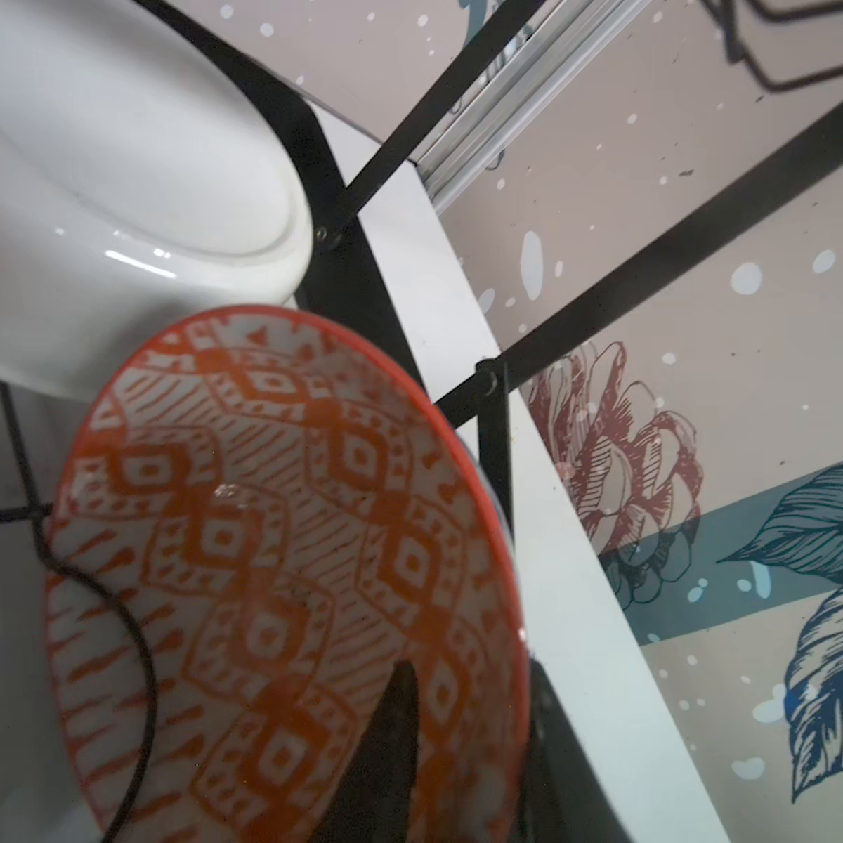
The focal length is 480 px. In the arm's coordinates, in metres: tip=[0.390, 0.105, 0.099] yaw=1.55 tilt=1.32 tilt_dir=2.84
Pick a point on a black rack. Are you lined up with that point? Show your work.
Black rack: pixel (558, 815)
Where the gripper would land, going straight down: (450, 689)
Offset right in the picture ≈ -0.012 m, after correcting for the viewing angle (in raw pixels, the point is right of the landing spot)
Offset up in the picture ≈ -0.021 m
Picture right, in the arm's axes = (cos(yaw), sin(yaw)) = (cos(1.55), sin(1.55)) = (0.021, 1.000)
Picture up, in the arm's axes = (-sin(yaw), cos(yaw)) = (-1.000, 0.021)
Move = offset right · picture right + offset up · picture up = -0.012 · (0.021, 1.000) + (-0.021) · (-1.000, 0.021) = (0.021, -0.012) m
Goal = tip + move = (0.390, 0.105) + (0.021, -0.012) = (0.411, 0.093) m
Length of the move = √(0.021² + (-0.012)²) = 0.024 m
Lined up (within 0.02 m)? 0.024 ≥ 0.02, so no
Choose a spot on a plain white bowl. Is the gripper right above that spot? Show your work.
Plain white bowl: pixel (52, 188)
Where the gripper would land, going straight down: (450, 689)
Offset right in the picture ≈ -0.102 m
Offset up in the picture ≈ 0.073 m
Picture right, in the arm's axes = (cos(yaw), sin(yaw)) = (cos(1.55), sin(1.55)) = (0.021, 1.000)
Picture up, in the arm's axes = (-sin(yaw), cos(yaw)) = (-1.000, 0.021)
Move = offset right · picture right + offset up · picture up = -0.102 · (0.021, 1.000) + 0.073 · (-1.000, 0.021) = (-0.075, -0.100) m
Goal = tip + move = (0.390, 0.105) + (-0.075, -0.100) = (0.315, 0.005) m
Length of the move = √((-0.075)² + (-0.100)²) = 0.125 m
Lined up (within 0.02 m)? 0.125 ≥ 0.02, so no
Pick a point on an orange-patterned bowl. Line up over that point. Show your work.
Orange-patterned bowl: pixel (272, 434)
Where the gripper would land, going straight down: (450, 689)
Offset right in the picture ≈ -0.043 m
Offset up in the picture ≈ 0.047 m
Picture right, in the arm's axes = (cos(yaw), sin(yaw)) = (cos(1.55), sin(1.55)) = (0.021, 1.000)
Picture up, in the arm's axes = (-sin(yaw), cos(yaw)) = (-1.000, 0.021)
Move = offset right · picture right + offset up · picture up = -0.043 · (0.021, 1.000) + 0.047 · (-1.000, 0.021) = (-0.048, -0.042) m
Goal = tip + move = (0.390, 0.105) + (-0.048, -0.042) = (0.342, 0.063) m
Length of the move = √((-0.048)² + (-0.042)²) = 0.064 m
Already lined up (within 0.02 m)? 0.064 ≥ 0.02, so no
